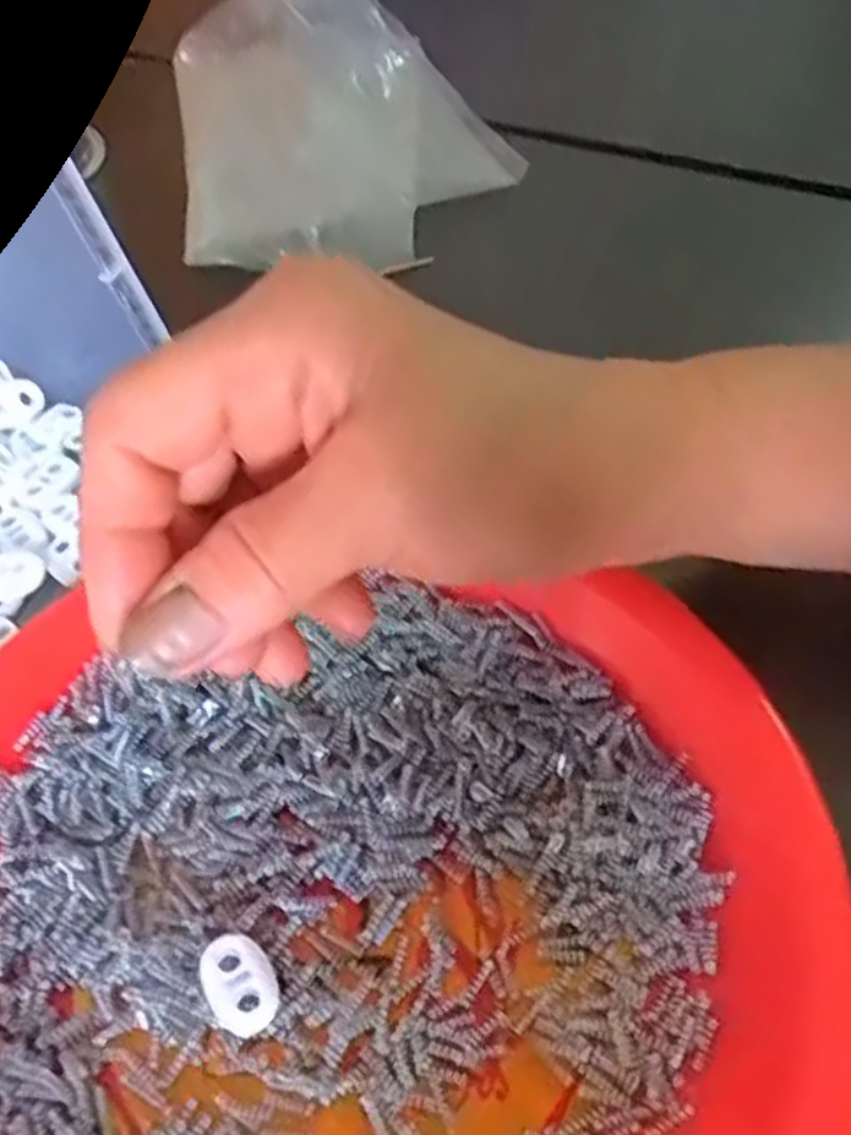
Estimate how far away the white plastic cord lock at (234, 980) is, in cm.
21.8
